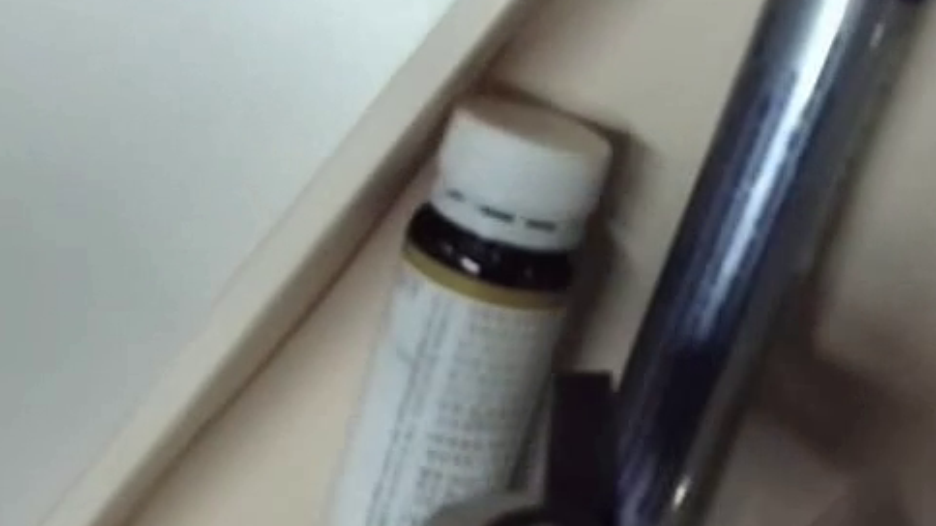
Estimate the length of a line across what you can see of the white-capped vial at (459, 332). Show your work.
Actual size ~ 2.4 cm
Edge pixels: (384, 311), (555, 360)
Apparent size = sqrt((555 - 384)**2 + (360 - 311)**2) = 178 px
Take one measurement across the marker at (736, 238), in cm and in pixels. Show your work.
Actual size ~ 1.9 cm
Edge pixels: (681, 217), (813, 269)
Apparent size = sqrt((813 - 681)**2 + (269 - 217)**2) = 142 px
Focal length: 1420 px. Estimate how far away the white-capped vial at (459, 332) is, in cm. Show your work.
Distance from the camera = focal length * actual size / apparent size = 1420 * 2.4 / 178 = 19.1 cm
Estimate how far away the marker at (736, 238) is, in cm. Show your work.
Distance from the camera = focal length * actual size / apparent size = 1420 * 1.9 / 142 = 19.0 cm
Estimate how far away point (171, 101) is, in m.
0.208
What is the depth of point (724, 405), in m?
0.189
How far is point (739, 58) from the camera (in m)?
0.192
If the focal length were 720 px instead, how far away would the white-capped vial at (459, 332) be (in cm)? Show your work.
Distance from the camera = focal length * actual size / apparent size = 720 * 2.4 / 178 = 9.7 cm
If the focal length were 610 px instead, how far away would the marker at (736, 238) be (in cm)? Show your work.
Distance from the camera = focal length * actual size / apparent size = 610 * 1.9 / 142 = 8.2 cm
